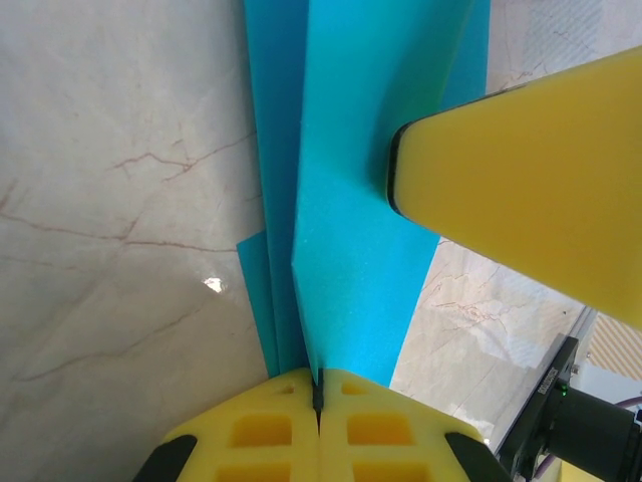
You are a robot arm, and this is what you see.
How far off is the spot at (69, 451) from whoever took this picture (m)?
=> The spot at (69, 451) is at a depth of 0.057 m.
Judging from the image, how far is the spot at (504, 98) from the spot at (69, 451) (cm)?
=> A string stretched from the spot at (504, 98) to the spot at (69, 451) would measure 7.8 cm.
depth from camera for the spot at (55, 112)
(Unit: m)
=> Looking through the camera, the spot at (55, 112) is about 0.047 m away.
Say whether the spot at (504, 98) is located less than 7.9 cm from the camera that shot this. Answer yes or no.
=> Yes.
